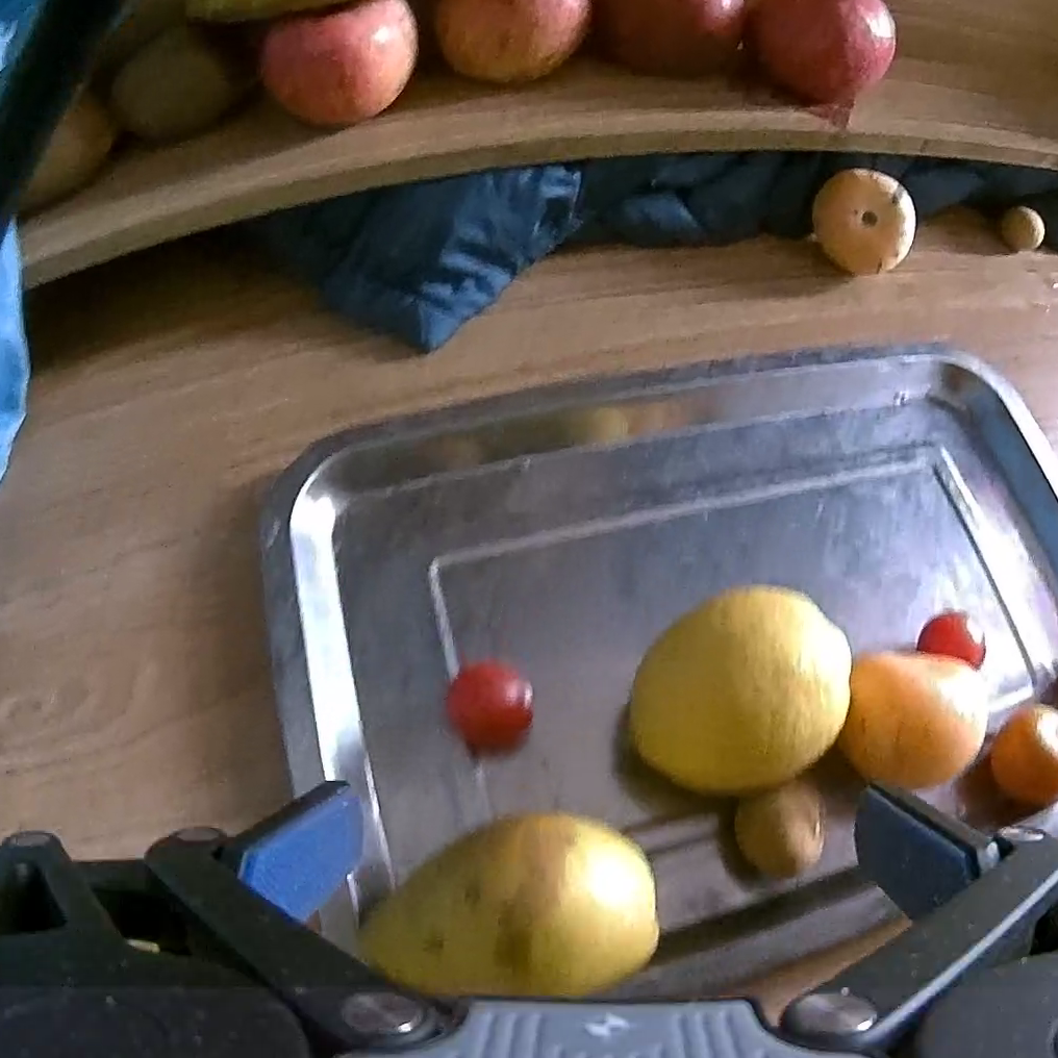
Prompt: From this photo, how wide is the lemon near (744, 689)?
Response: 6.2 centimetres

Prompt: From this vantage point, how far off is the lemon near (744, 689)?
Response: 19.4 centimetres

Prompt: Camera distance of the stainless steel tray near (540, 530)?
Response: 26.2 centimetres

